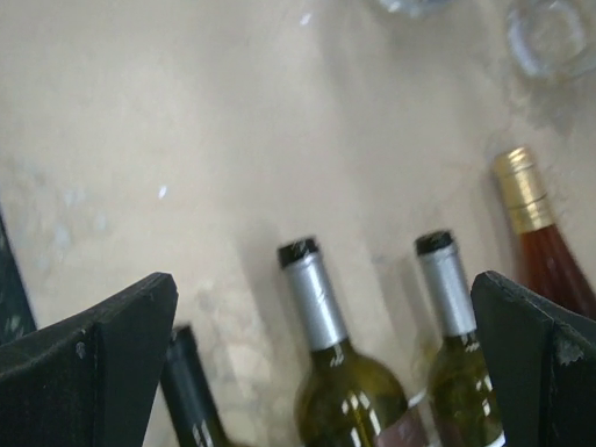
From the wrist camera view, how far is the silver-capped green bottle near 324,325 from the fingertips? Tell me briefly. Estimated at 16.8 cm.
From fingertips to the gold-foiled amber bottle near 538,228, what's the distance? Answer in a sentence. The gold-foiled amber bottle near 538,228 is 26.8 cm away.
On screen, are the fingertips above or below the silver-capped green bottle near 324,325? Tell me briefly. In the photo, the fingertips are above the silver-capped green bottle near 324,325.
